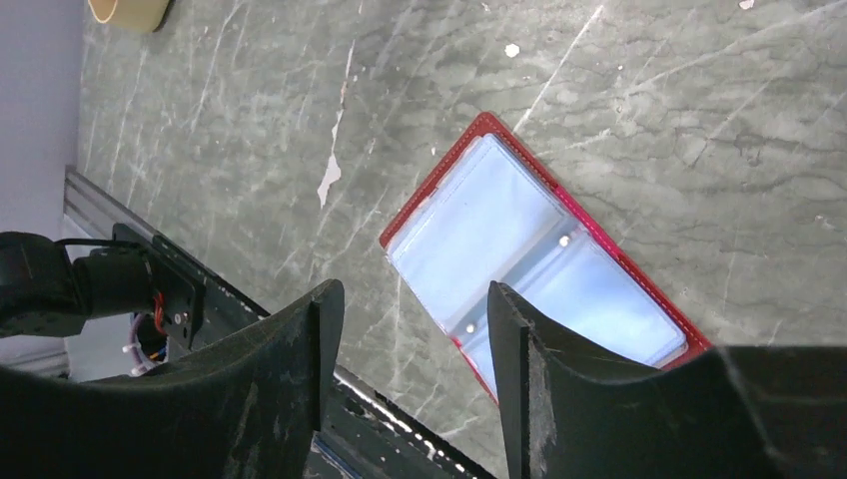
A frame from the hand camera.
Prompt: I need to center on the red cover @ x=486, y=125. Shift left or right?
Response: For the red cover @ x=486, y=125, it's right.

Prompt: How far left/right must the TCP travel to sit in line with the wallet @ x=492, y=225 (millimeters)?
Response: Around 37 millimeters to the right.

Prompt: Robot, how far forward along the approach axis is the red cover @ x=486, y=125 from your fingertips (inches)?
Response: 4.5 inches more.

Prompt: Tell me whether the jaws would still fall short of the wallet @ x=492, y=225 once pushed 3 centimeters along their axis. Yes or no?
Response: yes

